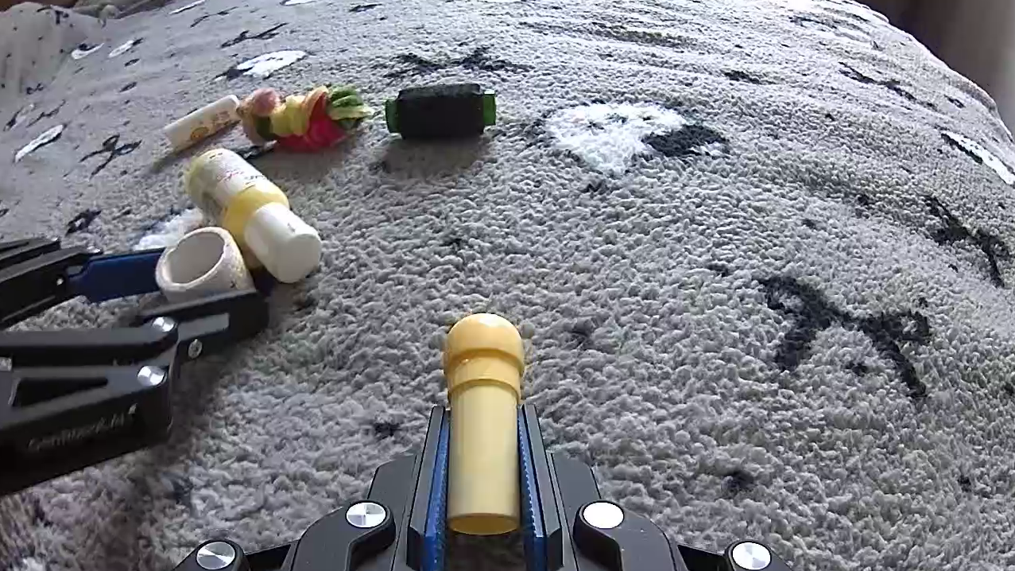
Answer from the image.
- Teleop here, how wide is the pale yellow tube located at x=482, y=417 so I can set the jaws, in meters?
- 0.015 meters, roughly.
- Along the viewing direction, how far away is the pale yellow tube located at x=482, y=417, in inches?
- It's roughly 4.2 inches from the lens.
